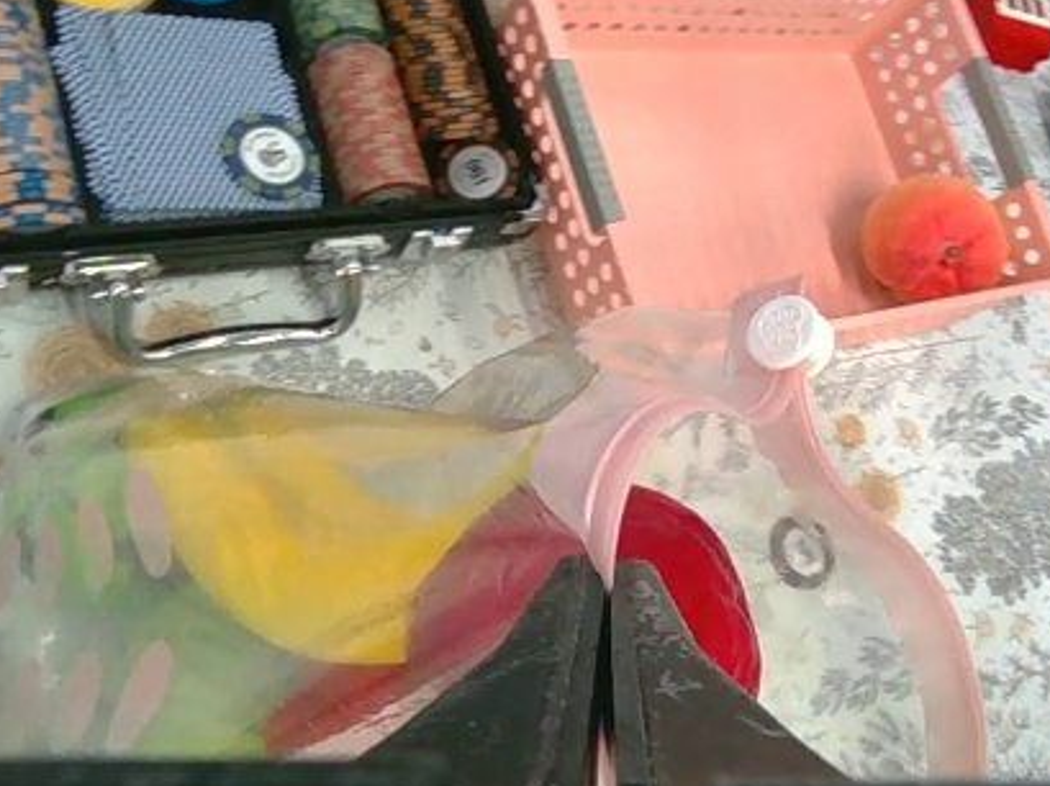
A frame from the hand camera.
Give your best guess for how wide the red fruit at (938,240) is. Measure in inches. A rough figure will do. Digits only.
3
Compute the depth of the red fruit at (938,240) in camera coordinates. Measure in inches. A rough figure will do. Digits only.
24
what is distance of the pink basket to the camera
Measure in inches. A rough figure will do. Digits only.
27
